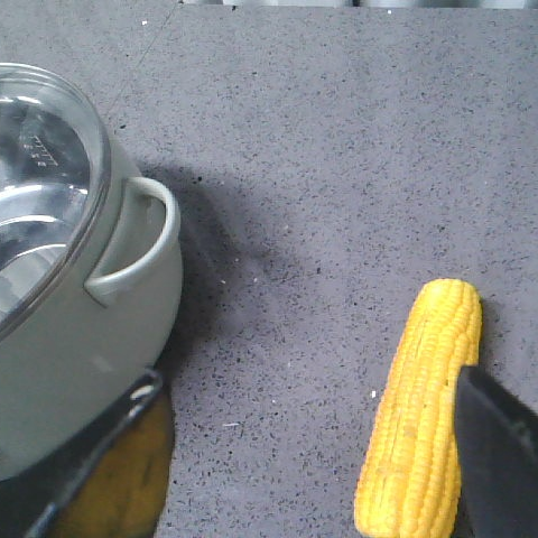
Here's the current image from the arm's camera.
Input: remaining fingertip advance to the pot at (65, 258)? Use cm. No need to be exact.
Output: 16 centimetres.
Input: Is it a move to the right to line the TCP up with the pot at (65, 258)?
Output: No.
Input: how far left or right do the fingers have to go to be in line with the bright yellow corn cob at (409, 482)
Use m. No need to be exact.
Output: 0.05 metres right.
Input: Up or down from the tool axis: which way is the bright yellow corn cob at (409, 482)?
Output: Down.
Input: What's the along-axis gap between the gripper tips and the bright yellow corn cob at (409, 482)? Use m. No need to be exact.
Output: 0.12 metres.
